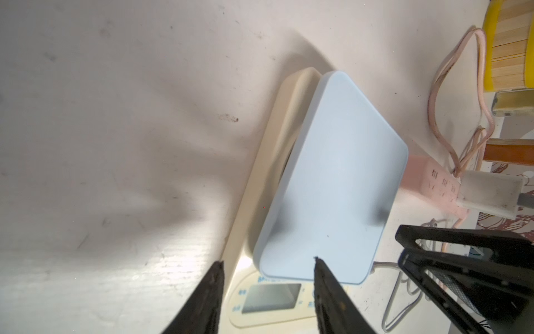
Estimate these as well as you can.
Q1. how far do my fingers have to go to hit the platform at (332, 179), each way
Options: 0.04 meters to the left, 0.02 meters down and 0.04 meters forward | 0.04 meters to the left, 0.02 meters up and 0.04 meters forward | 0.04 meters to the right, 0.02 meters down and 0.04 meters forward | 0.04 meters to the right, 0.02 meters up and 0.04 meters forward
A1. 0.04 meters to the right, 0.02 meters up and 0.04 meters forward

Q2. How far ahead, along the approach direction, is the pink power strip at (427, 185) from the gripper fingers?
Options: 0.13 meters | 0.06 meters | 0.03 meters | 0.27 meters
A2. 0.13 meters

Q3. Relative to the gripper, is the white charger cube at (487, 194) on the left?
Options: Yes | No
A3. No

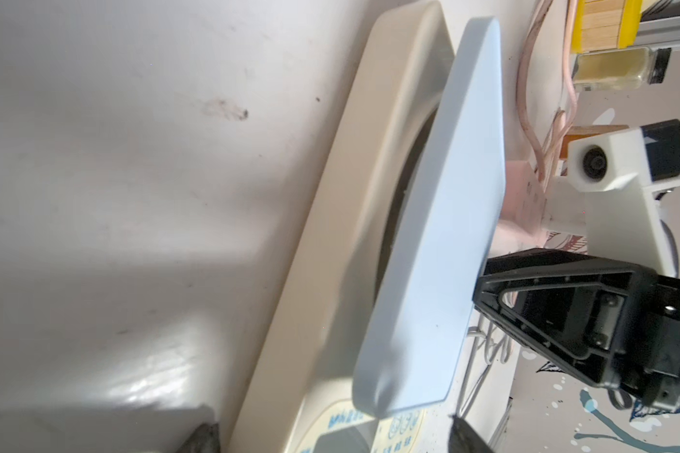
Q4. how far do my fingers have to go to hit the scale at (432, 219), each way
Options: 0.03 meters to the right, 0.05 meters down and 0.02 meters forward | 0.03 meters to the left, 0.05 meters down and 0.02 meters forward | 0.03 meters to the left, 0.05 meters up and 0.02 meters forward | 0.03 meters to the right, 0.05 meters up and 0.02 meters forward
A4. 0.03 meters to the right, 0.05 meters up and 0.02 meters forward

